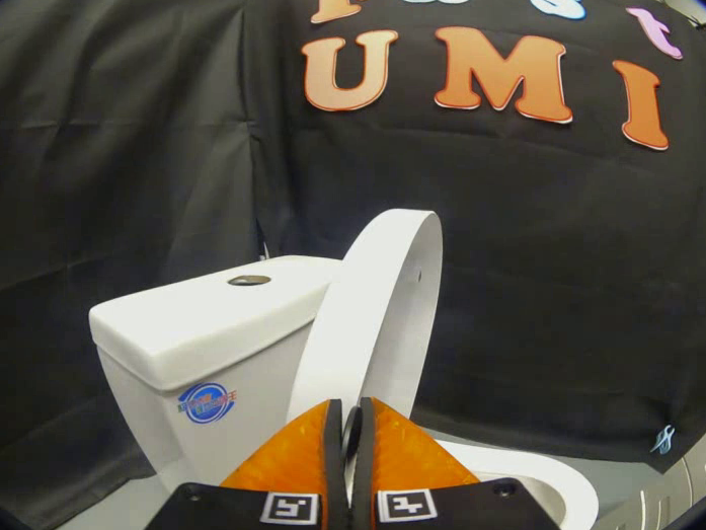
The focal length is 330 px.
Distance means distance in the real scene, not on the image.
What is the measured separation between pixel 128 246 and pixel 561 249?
4.149ft

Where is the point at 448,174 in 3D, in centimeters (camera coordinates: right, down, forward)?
(28.7, -31.3, 94.2)

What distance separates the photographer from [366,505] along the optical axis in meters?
0.067

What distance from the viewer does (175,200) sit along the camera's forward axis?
947mm

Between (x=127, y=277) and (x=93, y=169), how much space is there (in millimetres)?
375

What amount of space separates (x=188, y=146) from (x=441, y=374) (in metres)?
1.273

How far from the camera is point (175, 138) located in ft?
2.969

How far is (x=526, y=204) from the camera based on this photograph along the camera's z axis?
0.854 m

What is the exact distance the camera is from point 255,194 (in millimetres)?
1214

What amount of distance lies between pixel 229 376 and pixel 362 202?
0.924 metres

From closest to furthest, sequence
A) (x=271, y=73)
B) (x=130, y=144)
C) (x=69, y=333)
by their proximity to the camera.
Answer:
(x=69, y=333), (x=130, y=144), (x=271, y=73)

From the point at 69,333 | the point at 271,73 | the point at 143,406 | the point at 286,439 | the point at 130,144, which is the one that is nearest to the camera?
the point at 286,439

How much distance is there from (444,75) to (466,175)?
1.268 ft

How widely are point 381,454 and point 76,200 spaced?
37.94 inches

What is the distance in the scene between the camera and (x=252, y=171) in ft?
3.878

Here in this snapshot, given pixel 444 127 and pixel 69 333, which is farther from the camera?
pixel 444 127

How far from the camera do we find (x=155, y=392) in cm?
20.2

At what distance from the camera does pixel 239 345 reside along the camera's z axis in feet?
0.857

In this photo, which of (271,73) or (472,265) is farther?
(271,73)

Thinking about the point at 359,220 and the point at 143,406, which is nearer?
the point at 143,406

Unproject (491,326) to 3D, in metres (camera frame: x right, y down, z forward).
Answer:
(0.448, 0.226, 0.989)

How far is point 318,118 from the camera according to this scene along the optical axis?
110.2 cm

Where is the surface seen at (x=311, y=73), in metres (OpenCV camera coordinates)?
(-0.156, -0.839, 1.064)
